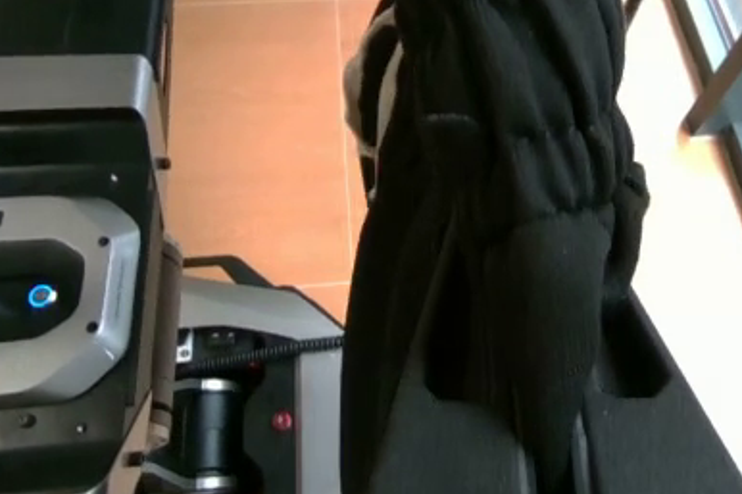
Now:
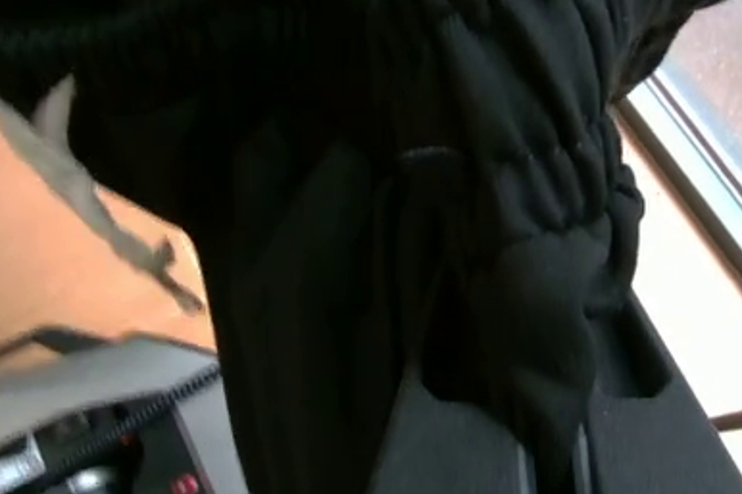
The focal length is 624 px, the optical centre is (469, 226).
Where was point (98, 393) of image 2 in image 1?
[249, 321]
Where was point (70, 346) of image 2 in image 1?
[242, 279]
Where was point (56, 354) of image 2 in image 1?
[231, 281]
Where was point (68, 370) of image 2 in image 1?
[235, 295]
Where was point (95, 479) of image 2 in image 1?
[221, 384]
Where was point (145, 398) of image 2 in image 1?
[280, 340]
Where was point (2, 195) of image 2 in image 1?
[238, 148]
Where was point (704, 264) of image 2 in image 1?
out of view
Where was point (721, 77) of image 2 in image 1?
out of view
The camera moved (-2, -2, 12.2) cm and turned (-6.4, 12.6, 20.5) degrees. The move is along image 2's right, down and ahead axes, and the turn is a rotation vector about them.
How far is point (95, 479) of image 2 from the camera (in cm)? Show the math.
Same point in image 1: (221, 384)
Lens distortion: small
Corrected for the turn = (221, 384) rotated by (6.4, -12.6, -20.5) degrees = (126, 433)
Parallax in y = 433 - 479 = -46 px
Pixels from centre = 433 - 226 = 207 px
Depth = (focal length * move down - pixels from centre * move ahead) / parallax = (624 * (-2) - 207 * 12.2) / (-46) = (-1248 - 2525.4) / (-46) = -3773.4 / (-46) = 82.0 cm
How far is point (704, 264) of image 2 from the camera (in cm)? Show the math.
Same point in image 1: out of view, so can't triangulate
Depth: about 128.3 cm
